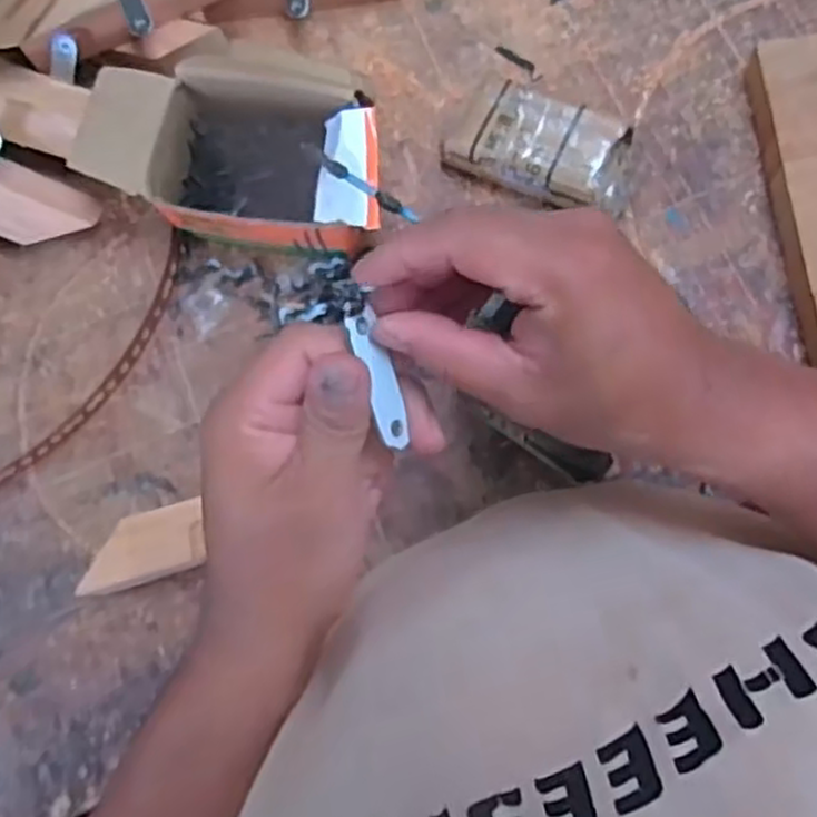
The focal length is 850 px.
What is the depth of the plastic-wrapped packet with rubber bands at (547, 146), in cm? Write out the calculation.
Opposite edges: (444, 138), (625, 203)
Real span: about 13.9 cm
Span in pixels = sqrt((625 - 444)^2 + (203 - 138)^2) = 192 px
Depth = focal length * real span / span in pixels = 850 * 13.9 / 192 = 61.5 cm
